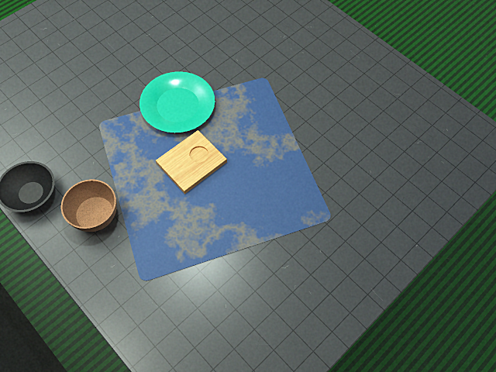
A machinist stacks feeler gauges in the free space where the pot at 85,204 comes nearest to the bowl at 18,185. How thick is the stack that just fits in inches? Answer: around 1.3 in
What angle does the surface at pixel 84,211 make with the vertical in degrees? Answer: around 90 deg
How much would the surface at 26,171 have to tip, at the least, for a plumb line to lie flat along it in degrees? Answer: around 45 deg
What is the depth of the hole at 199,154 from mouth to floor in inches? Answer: around 0.2 in
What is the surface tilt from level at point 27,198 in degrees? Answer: around 1 deg
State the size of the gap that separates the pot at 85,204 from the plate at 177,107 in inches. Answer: around 6.5 in
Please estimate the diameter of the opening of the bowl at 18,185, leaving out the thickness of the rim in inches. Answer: around 4.0 in
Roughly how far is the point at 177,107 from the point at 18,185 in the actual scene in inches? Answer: around 14.0 in
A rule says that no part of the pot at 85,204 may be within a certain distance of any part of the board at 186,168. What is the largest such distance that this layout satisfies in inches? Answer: around 4.3 in
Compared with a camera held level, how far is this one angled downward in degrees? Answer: around 63 deg
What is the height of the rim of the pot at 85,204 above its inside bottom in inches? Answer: around 1.8 in
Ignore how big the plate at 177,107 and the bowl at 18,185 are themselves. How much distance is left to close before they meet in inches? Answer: around 8.4 in
